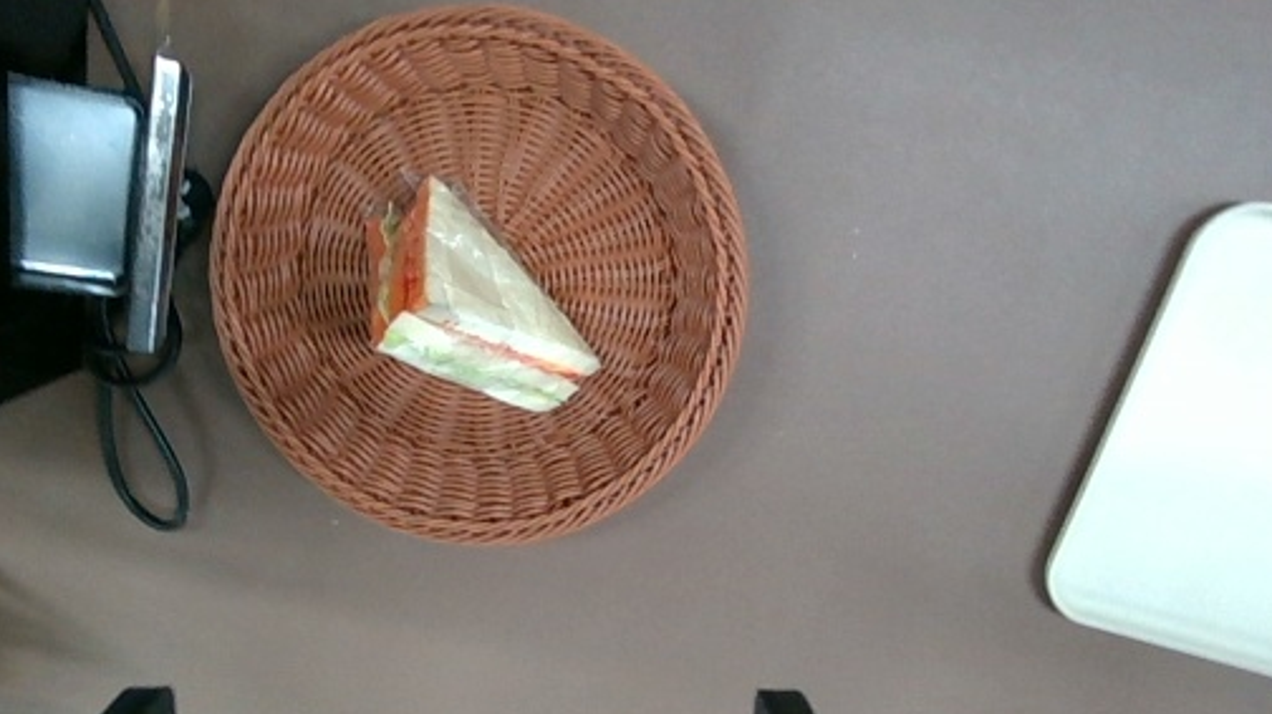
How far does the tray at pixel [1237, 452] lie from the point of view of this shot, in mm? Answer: It's 577mm away.
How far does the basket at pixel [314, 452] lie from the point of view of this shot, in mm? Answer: It's 566mm away.
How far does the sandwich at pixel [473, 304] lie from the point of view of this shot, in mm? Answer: It's 477mm away.
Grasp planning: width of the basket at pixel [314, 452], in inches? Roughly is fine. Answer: Maybe 11in.
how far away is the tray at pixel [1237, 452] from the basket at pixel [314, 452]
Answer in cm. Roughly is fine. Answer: About 54cm apart.
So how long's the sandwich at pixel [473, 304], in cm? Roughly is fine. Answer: Looks like 14cm.
